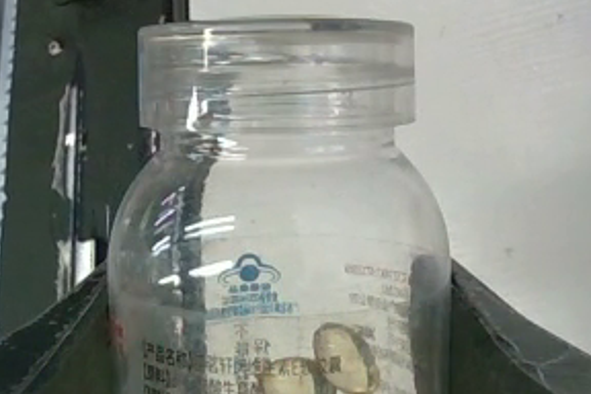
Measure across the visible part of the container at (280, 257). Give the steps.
Actual span ~ 4.7 cm
Edges: (115, 343), (446, 343)
Apparent span = 446 - 115 = 331 px
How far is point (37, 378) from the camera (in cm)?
8.8
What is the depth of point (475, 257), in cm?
32.8
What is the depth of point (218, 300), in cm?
9.9
